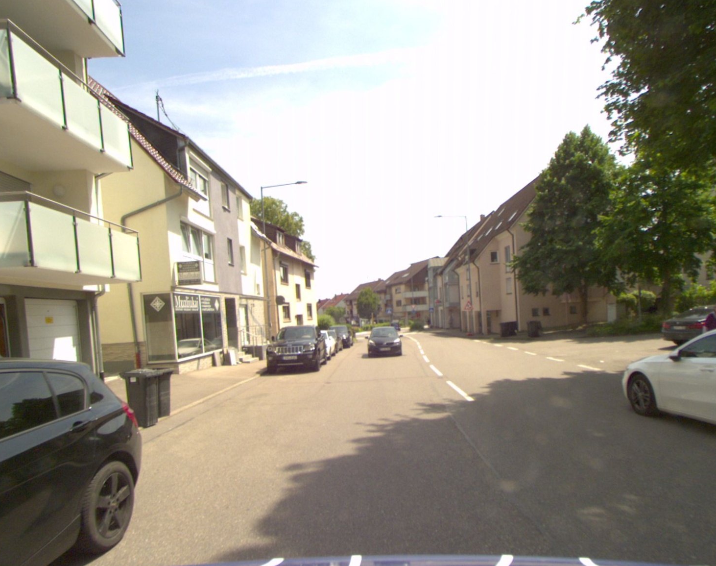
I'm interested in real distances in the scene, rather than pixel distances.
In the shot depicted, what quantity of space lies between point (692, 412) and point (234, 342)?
18313mm

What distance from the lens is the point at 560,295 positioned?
103ft

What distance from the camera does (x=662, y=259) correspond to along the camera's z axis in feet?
84.4

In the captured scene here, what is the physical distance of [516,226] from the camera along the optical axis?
36.6 metres

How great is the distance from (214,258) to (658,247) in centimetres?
2293

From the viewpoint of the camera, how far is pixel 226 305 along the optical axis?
21.0 metres

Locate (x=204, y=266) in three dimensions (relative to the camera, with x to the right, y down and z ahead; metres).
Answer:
(-6.07, -0.58, 17.90)

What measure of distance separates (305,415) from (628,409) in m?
5.66

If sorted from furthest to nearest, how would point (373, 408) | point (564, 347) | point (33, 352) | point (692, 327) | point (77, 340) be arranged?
point (564, 347)
point (692, 327)
point (77, 340)
point (33, 352)
point (373, 408)

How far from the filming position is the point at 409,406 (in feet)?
29.1

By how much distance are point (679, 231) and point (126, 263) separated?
25.8 m

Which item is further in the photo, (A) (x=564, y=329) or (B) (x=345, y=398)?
(A) (x=564, y=329)

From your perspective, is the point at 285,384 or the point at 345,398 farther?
the point at 285,384

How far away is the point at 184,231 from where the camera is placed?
16656mm

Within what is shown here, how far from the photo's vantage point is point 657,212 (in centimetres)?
2699

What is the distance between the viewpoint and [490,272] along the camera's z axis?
4103cm

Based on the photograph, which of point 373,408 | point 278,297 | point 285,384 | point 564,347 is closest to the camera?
point 373,408

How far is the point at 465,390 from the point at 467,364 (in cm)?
627

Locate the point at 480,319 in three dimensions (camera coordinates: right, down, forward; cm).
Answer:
(1346, 412, 4887)

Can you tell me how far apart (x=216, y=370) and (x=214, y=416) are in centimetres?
872

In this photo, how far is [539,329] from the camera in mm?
29123

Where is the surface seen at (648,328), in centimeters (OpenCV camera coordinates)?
(1639, 258, 2507)
